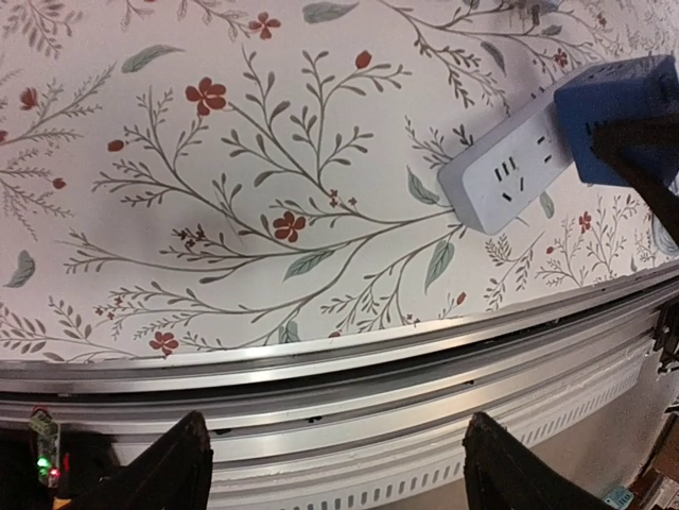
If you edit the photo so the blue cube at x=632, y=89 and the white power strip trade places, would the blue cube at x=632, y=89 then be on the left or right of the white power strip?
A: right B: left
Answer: B
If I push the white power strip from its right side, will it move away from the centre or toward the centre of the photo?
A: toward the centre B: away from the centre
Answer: A
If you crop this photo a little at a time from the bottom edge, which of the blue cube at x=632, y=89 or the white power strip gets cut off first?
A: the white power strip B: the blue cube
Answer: A
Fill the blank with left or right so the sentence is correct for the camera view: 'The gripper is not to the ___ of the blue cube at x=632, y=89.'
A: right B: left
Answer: A
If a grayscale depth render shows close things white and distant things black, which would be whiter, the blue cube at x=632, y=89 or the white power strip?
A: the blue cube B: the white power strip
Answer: A
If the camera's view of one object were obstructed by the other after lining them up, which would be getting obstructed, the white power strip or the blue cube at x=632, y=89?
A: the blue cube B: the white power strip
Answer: B
